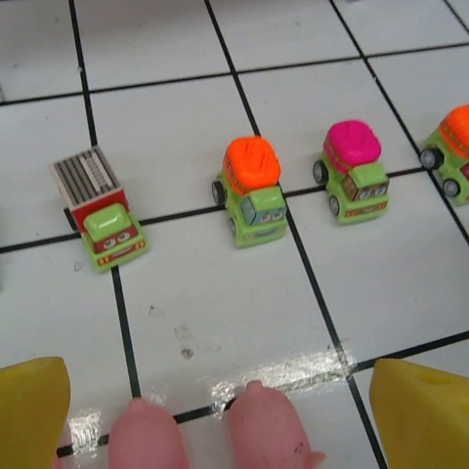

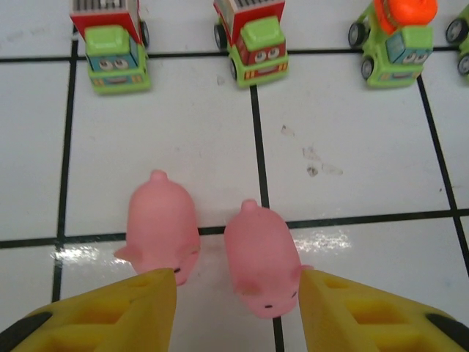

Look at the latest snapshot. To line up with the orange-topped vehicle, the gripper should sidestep right.
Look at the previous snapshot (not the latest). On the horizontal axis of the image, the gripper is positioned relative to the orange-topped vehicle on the left.
